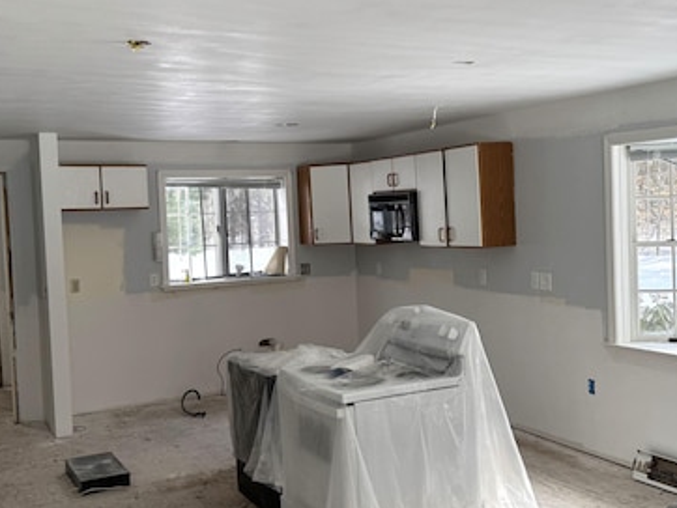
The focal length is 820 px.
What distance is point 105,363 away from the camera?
7.00 meters

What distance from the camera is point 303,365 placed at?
4.13 meters

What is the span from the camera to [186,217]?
742 cm

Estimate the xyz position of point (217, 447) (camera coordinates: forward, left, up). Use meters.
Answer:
(5.86, 0.85, -1.37)

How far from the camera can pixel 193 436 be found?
20.2 feet

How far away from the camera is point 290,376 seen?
3860 mm

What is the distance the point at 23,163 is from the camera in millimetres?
6679

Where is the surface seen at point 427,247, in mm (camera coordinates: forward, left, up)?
(6879, -752, 56)

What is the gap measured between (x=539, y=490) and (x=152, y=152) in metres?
4.32

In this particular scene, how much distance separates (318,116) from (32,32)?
2940 millimetres

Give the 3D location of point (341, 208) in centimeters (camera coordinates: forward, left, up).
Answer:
(744, -3, 42)

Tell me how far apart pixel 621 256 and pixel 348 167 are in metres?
3.02

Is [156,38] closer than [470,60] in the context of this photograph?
Yes

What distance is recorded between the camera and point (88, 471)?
201 inches

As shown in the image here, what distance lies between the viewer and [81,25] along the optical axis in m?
2.81

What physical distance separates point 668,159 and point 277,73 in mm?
2503

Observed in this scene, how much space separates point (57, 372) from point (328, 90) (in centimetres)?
325

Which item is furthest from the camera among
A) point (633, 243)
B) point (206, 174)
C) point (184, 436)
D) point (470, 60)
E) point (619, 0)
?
point (206, 174)

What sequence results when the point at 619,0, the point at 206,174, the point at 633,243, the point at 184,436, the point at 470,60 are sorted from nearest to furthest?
the point at 619,0, the point at 470,60, the point at 633,243, the point at 184,436, the point at 206,174

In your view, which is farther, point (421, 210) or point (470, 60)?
point (421, 210)

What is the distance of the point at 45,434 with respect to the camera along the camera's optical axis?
6.40 metres

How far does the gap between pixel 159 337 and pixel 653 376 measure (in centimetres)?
418

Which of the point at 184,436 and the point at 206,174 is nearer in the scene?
the point at 184,436
